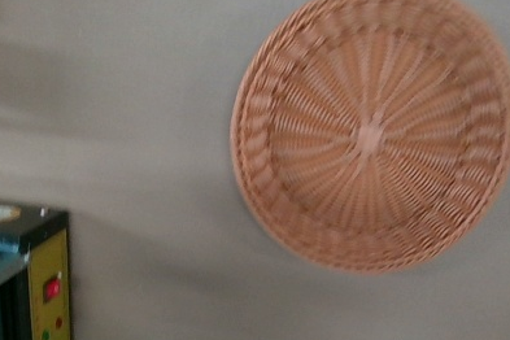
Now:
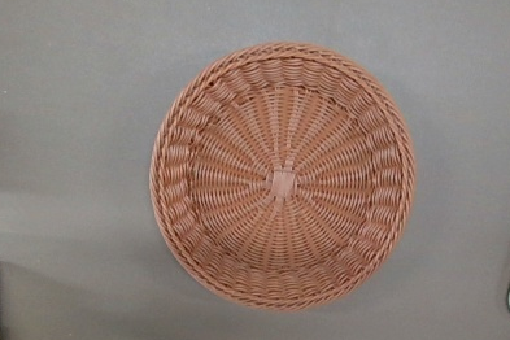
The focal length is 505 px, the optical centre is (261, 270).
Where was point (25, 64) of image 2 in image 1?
[101, 2]
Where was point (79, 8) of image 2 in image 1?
out of view
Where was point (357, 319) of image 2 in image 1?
[435, 285]
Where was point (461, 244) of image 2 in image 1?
out of view
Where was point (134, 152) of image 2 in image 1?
[212, 100]
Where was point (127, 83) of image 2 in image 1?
[208, 25]
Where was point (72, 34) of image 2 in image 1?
out of view
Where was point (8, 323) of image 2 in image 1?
[79, 273]
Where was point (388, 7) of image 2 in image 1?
out of view
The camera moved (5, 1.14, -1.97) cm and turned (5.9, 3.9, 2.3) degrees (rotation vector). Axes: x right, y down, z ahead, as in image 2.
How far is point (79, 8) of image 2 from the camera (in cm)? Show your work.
Match in image 1: out of view, so can't triangulate
Estimated depth ≈ 55.8 cm
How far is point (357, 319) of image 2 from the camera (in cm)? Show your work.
Match in image 1: (435, 285)
Lens distortion: small
With the camera's turn undone = (435, 285) rotated by (-5.9, -3.9, -2.3) degrees = (400, 330)
Shift in x = 400 − 357 = 43 px
Pixels from centre = 400 − 261 = 139 px
Depth = (focal length × move right − pixels from centre × move ahead) ÷ shift = (505 × 5 − 139 × (-1.97)) ÷ 43 = (2525 − (-273.83)) ÷ 43 = 2798.83 ÷ 43 = 65.1 cm
